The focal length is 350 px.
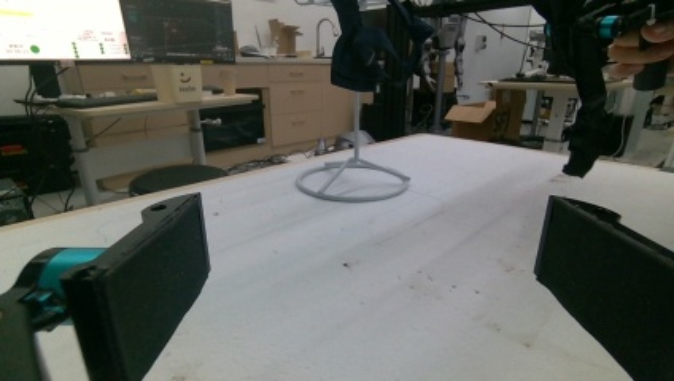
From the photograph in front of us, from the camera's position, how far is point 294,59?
112.20 inches

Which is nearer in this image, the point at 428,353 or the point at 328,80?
the point at 428,353

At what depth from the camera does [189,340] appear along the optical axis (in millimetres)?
178

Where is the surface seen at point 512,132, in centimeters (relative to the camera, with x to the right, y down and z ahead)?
(122.6, -39.3, 238.1)

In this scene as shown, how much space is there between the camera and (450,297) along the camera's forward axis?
0.213 metres

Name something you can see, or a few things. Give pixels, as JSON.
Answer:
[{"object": "white wire stand", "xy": [350, 178]}]

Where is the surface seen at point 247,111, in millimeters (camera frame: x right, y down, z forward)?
(-713, -621, 2766)

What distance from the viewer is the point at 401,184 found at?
16.31 inches

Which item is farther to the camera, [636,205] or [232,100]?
[232,100]

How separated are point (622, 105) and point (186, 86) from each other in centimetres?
325.0

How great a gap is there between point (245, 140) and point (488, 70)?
8.994 feet

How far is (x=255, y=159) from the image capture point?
2.936 meters

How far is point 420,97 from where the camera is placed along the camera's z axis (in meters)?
3.556

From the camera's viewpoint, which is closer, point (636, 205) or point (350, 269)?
point (350, 269)

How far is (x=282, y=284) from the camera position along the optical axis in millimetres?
224

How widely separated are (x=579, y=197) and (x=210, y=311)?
39.1 cm

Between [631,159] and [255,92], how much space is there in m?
3.027

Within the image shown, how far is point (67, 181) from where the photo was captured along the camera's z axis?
2161 millimetres
